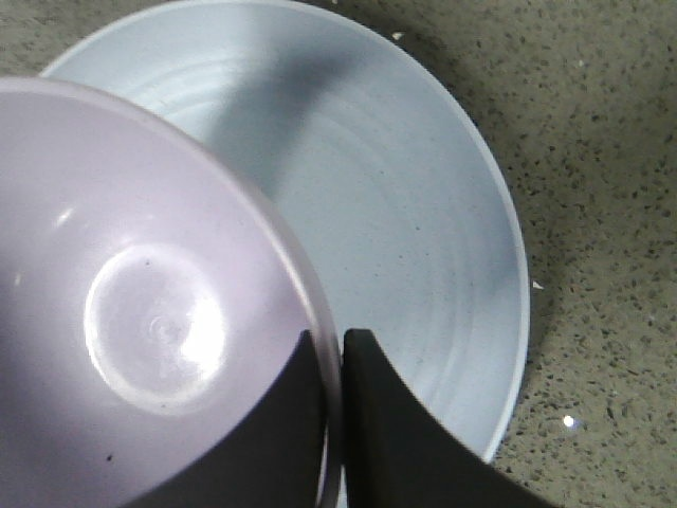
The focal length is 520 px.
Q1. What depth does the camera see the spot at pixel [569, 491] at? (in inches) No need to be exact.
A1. 8 inches

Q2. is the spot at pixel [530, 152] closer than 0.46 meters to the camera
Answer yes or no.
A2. Yes

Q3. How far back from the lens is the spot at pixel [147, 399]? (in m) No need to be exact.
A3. 0.16 meters

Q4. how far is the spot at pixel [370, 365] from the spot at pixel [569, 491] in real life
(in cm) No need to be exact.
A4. 15 centimeters

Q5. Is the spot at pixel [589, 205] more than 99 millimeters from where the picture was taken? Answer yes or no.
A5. Yes

